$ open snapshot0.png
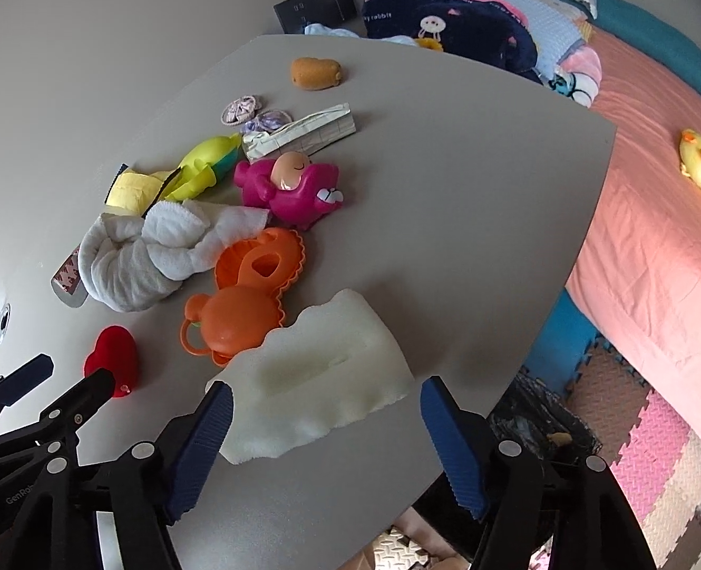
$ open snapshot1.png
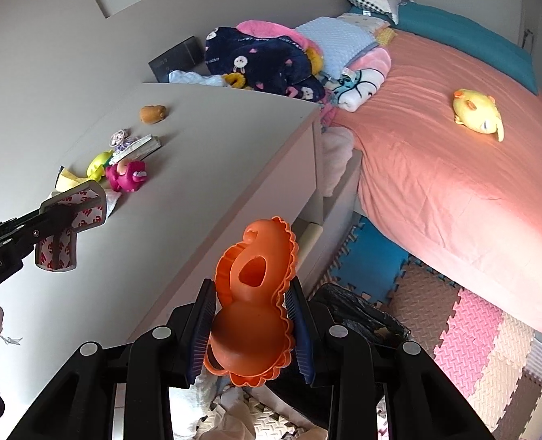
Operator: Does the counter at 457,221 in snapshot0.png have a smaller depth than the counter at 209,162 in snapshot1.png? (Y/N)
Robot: Y.
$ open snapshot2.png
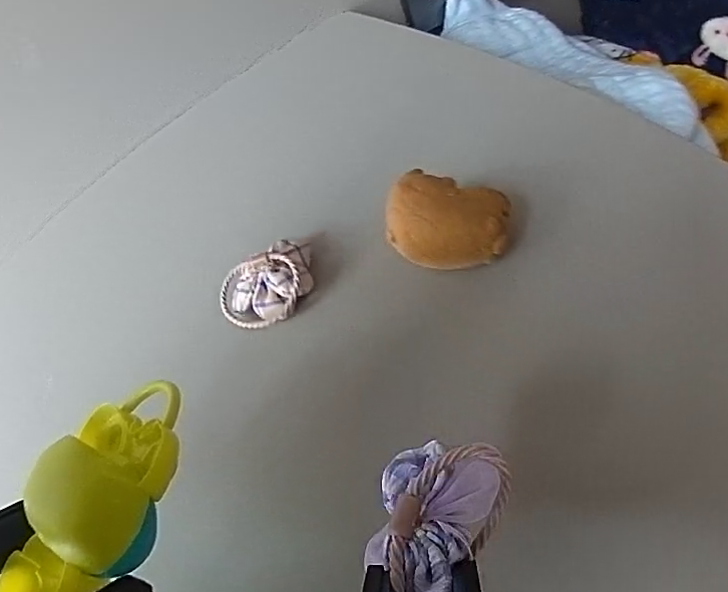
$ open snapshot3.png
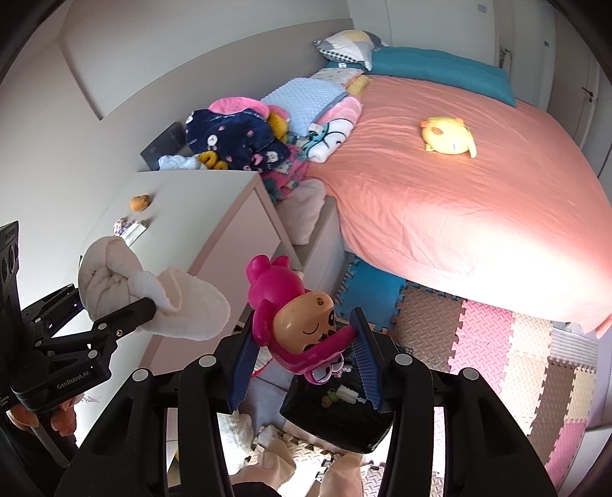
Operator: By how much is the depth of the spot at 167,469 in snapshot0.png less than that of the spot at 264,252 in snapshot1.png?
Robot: 5.0 centimeters.
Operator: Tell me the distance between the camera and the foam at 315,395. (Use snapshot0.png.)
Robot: 11.7 centimeters.
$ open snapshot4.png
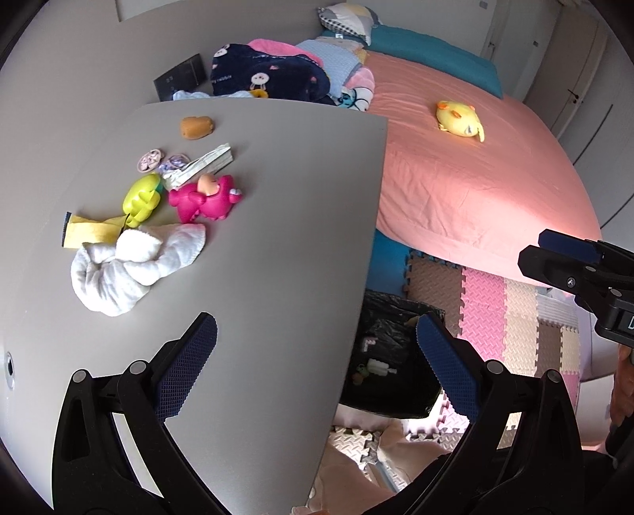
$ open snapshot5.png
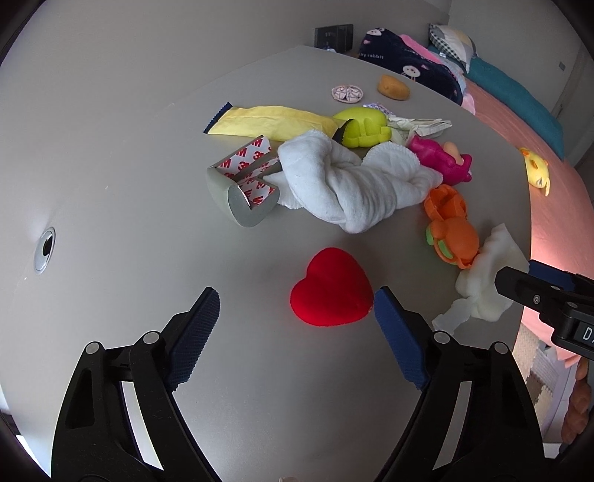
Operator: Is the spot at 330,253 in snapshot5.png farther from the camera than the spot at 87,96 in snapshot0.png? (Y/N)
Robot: N.
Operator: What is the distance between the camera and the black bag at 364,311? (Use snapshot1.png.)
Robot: 66.8 centimeters.
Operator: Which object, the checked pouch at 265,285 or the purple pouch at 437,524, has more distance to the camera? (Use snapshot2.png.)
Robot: The checked pouch.
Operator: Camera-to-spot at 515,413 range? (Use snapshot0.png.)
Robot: 64.8 centimeters.
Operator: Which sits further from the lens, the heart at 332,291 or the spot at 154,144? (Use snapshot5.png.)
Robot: The spot at 154,144.
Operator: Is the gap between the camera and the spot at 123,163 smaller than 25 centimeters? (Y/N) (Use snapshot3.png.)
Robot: N.
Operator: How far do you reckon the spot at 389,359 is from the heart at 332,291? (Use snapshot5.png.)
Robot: 6.3 centimeters.
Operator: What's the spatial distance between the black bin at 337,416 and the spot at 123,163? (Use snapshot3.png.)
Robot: 109.1 centimeters.
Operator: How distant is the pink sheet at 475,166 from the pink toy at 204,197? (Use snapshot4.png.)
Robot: 87.6 centimeters.
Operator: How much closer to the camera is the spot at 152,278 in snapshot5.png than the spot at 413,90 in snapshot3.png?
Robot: 86.8 centimeters.
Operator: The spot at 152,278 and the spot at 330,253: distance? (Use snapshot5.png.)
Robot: 13.1 centimeters.
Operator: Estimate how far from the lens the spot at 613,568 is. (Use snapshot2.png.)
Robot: 14.8 centimeters.
